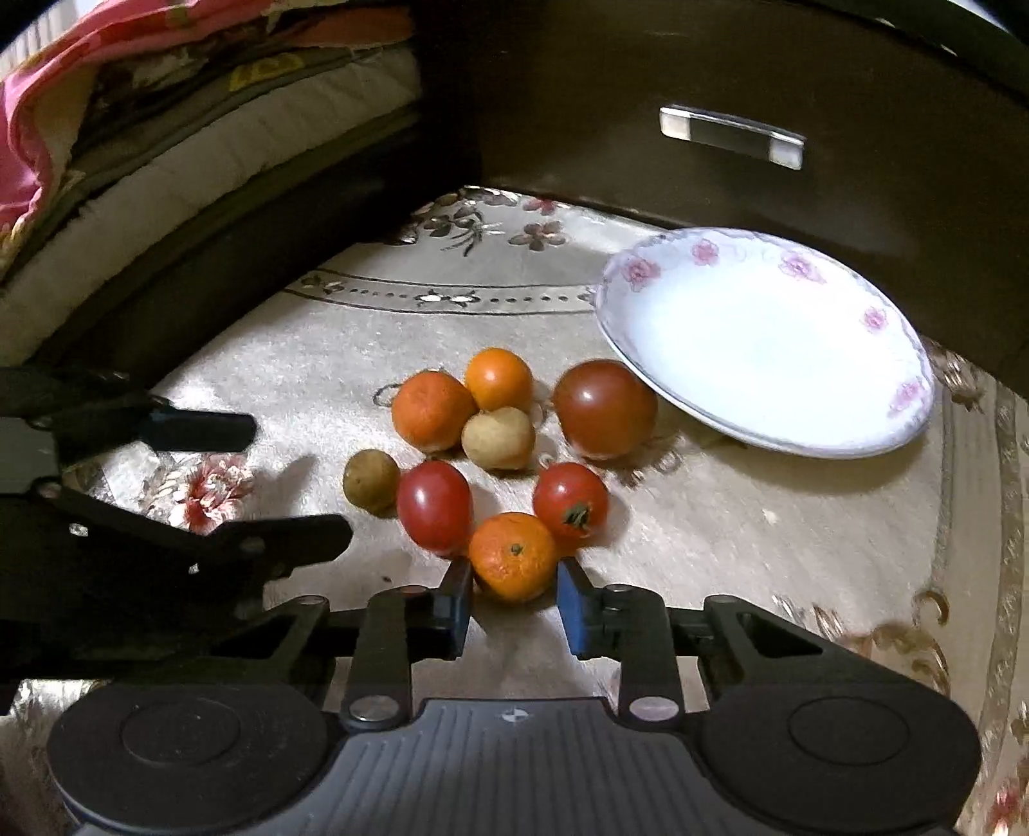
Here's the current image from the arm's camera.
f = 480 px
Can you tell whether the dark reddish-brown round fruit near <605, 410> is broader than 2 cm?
Yes
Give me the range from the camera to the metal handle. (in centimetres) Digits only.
21.6
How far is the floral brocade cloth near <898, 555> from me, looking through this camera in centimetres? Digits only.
15.0
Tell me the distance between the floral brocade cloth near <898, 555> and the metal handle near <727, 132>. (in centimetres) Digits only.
24.5
